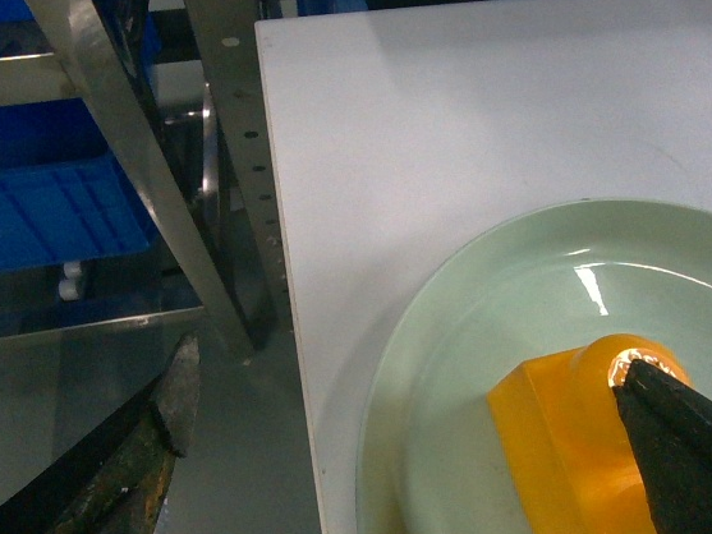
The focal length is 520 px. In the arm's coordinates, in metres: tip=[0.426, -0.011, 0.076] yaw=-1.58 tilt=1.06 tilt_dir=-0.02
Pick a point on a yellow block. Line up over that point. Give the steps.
Yellow block: at (570, 452)
Going straight down, the gripper lands at: (390, 443)
Gap right in the image ≈ 0.038 m
Gap up in the image ≈ -0.009 m
Image right, in the arm's axes = (cos(yaw), sin(yaw)) = (cos(-1.58), sin(-1.58)) = (-0.009, -1.000)
Image up, in the arm's axes = (-sin(yaw), cos(yaw)) = (1.000, -0.009)
Move = gap right × image right + gap up × image up = 0.038 × (-0.009, -1.000) + (-0.009) × (1.000, -0.009) = (-0.009, -0.038) m
New position = tip + move = (0.426, -0.011) + (-0.009, -0.038) = (0.417, -0.049) m
Length of the move = √((-0.009)² + (-0.038)²) = 0.039 m
Lined up already (within 0.02 m)? 0.039 ≥ 0.02, so no
